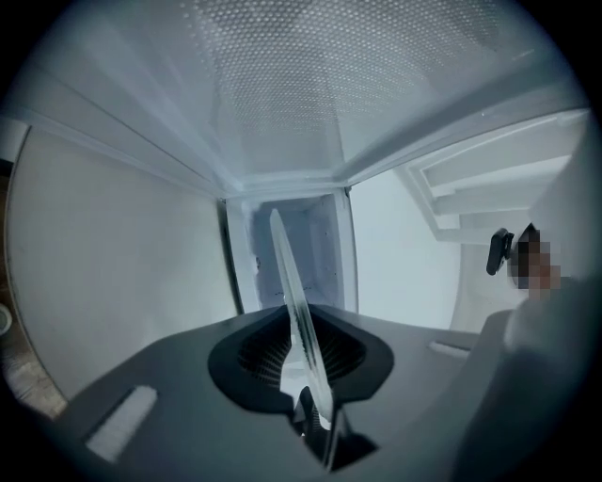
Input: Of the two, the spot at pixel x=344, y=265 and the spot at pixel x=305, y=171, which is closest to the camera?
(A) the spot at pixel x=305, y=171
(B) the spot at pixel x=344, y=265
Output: (A) the spot at pixel x=305, y=171
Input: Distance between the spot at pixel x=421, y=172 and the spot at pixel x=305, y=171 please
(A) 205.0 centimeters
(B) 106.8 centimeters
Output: (B) 106.8 centimeters
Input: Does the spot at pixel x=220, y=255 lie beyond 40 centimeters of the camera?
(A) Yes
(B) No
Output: (B) No
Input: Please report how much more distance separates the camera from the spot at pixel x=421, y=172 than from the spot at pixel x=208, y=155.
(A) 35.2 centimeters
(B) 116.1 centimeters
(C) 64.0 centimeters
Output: (C) 64.0 centimeters
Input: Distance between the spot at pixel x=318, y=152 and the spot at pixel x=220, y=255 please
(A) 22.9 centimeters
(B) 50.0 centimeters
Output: (A) 22.9 centimeters
